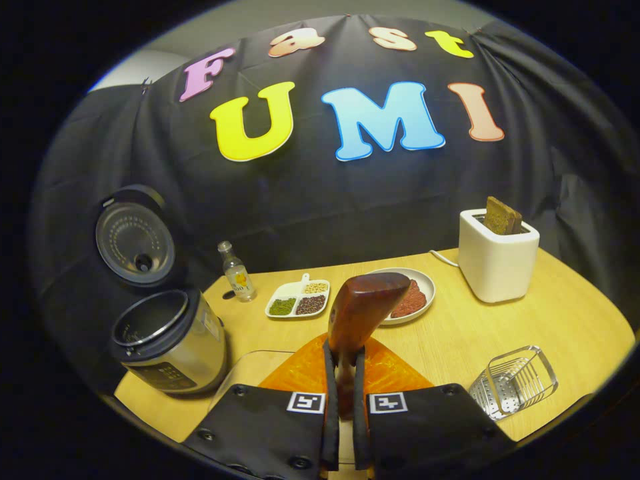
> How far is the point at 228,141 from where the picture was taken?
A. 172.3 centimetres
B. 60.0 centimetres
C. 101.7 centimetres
B. 60.0 centimetres
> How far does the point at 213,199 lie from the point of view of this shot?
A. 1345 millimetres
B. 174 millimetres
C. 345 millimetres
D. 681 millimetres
D. 681 millimetres
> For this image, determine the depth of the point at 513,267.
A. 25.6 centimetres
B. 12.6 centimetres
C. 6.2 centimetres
A. 25.6 centimetres
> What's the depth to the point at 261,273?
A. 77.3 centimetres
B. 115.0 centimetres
A. 77.3 centimetres
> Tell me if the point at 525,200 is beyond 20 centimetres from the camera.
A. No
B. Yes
B. Yes
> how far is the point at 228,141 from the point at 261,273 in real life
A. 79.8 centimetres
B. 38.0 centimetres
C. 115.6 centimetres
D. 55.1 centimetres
D. 55.1 centimetres
